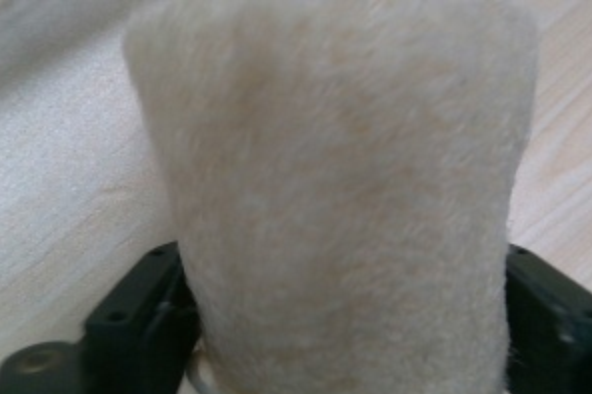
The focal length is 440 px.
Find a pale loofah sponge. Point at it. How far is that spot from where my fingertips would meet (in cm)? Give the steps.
Where the fingertips would meet: at (329, 269), depth ≈ 11.4 cm
Pale loofah sponge: at (337, 109), depth ≈ 5.1 cm
Ahead = object depth - fingertip depth = 5.1 - 11.4 = -6.3 cm
Right of the fingertips ≈ -0.4 cm
Down from the fingertips ≈ -2.3 cm
Straight-line distance = √(ahead² + right² + down²) = √((-6.3)² + (-0.4)² + (-2.3)²) = 6.7 cm
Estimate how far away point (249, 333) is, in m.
0.064
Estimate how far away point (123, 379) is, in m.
0.068
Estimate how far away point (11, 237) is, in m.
0.099
